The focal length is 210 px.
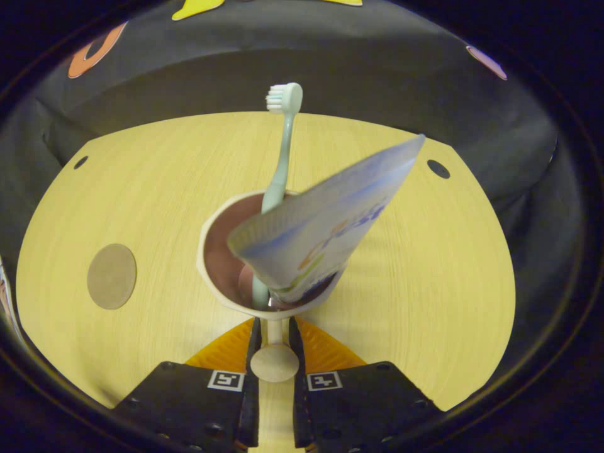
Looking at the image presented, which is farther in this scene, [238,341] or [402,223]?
[402,223]

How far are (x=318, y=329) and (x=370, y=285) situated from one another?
112 millimetres

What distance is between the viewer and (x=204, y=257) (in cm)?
11.3

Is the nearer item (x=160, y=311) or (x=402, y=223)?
(x=160, y=311)

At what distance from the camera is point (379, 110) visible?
0.358 metres

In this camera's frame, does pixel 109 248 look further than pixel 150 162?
No

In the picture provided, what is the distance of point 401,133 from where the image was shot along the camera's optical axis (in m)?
0.413

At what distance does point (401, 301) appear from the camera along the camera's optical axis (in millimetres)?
204

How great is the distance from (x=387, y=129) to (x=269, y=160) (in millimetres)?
327

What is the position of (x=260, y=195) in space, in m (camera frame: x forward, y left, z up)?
(0.140, 0.029, 0.025)

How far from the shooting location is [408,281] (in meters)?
0.219

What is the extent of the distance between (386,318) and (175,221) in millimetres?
296

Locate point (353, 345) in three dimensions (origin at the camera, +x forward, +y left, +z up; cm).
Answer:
(17.4, -5.9, -14.1)

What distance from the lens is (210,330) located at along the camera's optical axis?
164 mm

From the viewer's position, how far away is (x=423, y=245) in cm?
24.9

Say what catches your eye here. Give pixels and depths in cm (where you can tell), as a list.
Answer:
- toothbrush (280,177)
- worktop (156,176): 27.5 cm
- toothpaste (327,220)
- coaster (111,275): 17.0 cm
- cup (226,290)

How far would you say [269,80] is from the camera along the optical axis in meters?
0.299

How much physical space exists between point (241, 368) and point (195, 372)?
24 millimetres
